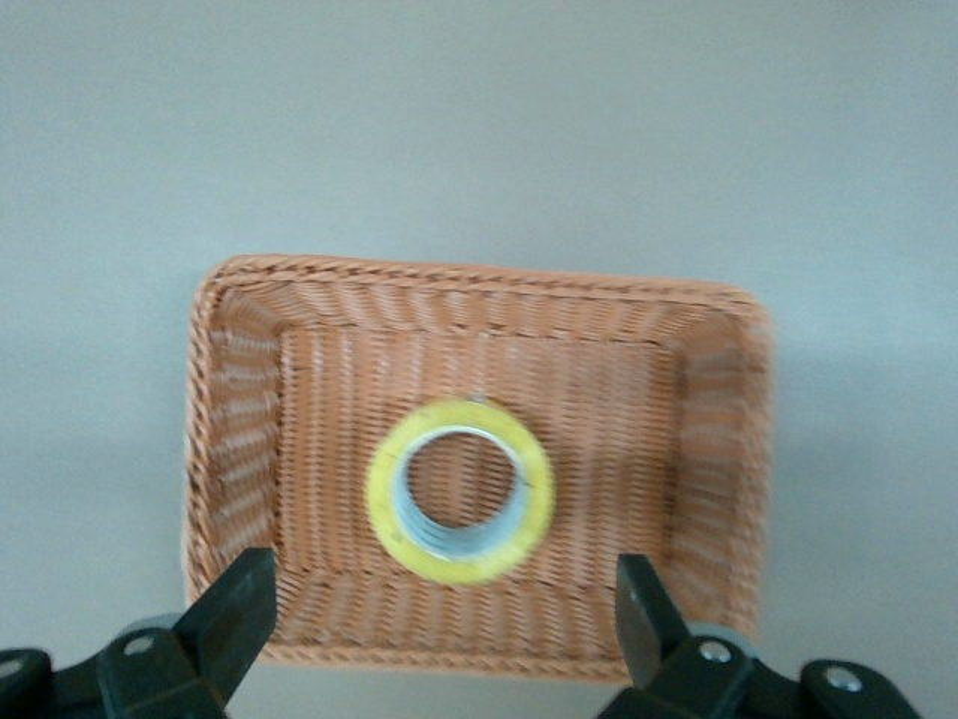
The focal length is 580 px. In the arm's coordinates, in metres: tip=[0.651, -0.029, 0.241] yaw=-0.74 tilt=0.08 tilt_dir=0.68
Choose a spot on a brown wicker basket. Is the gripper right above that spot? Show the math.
Brown wicker basket: at (636, 378)
Going straight down, the gripper lands at: (465, 452)
Offset right in the image ≈ 0.119 m
Offset up in the image ≈ 0.049 m
Image right, in the arm's axes = (cos(yaw), sin(yaw)) = (cos(-0.74), sin(-0.74)) = (0.738, -0.674)
Image up, in the arm's axes = (-sin(yaw), cos(yaw)) = (0.674, 0.738)
Move = offset right × image right + offset up × image up = 0.119 × (0.738, -0.674) + 0.049 × (0.674, 0.738) = (0.121, -0.044) m
New position = tip + move = (0.651, -0.029) + (0.121, -0.044) = (0.772, -0.073) m
Length of the move = √(0.121² + (-0.044)²) = 0.129 m
Lined up (within 0.02 m)? 0.129 ≥ 0.02, so no
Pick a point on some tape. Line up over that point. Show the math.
Tape: at (446, 554)
Going straight down, the gripper lands at: (465, 452)
Offset right in the image ≈ -0.012 m
Offset up in the image ≈ -0.057 m
Image right, in the arm's axes = (cos(yaw), sin(yaw)) = (cos(-0.74), sin(-0.74)) = (0.738, -0.674)
Image up, in the arm's axes = (-sin(yaw), cos(yaw)) = (0.674, 0.738)
Move = offset right × image right + offset up × image up = -0.012 × (0.738, -0.674) + (-0.057) × (0.674, 0.738) = (-0.047, -0.034) m
New position = tip + move = (0.651, -0.029) + (-0.047, -0.034) = (0.604, -0.063) m
Length of the move = √((-0.047)² + (-0.034)²) = 0.058 m
Lined up before the move (within 0.02 m)? 0.058 ≥ 0.02, so no
